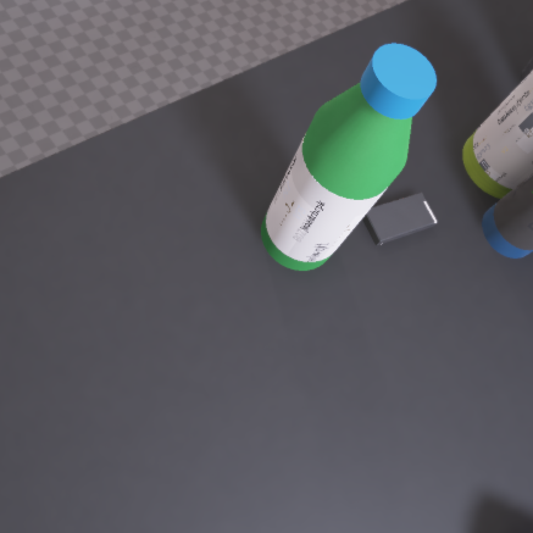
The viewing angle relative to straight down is 27 degrees.
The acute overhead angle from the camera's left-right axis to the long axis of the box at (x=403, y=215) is 24 degrees.
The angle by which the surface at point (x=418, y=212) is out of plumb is 90 degrees.
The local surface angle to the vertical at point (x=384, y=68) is 90 degrees.
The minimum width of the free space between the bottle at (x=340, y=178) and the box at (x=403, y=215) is 2.6 cm.
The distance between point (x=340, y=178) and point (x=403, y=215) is 14.1 cm.
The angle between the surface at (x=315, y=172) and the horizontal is 90 degrees.
